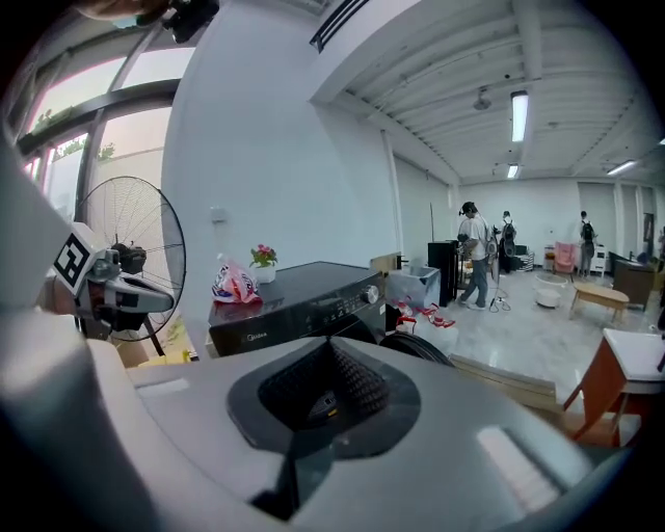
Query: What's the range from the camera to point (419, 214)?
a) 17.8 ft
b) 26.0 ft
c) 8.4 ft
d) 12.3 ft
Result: c)
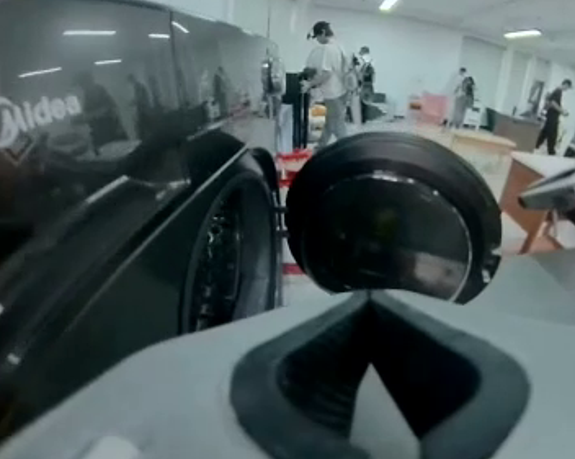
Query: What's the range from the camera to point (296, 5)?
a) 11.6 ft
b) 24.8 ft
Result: a)
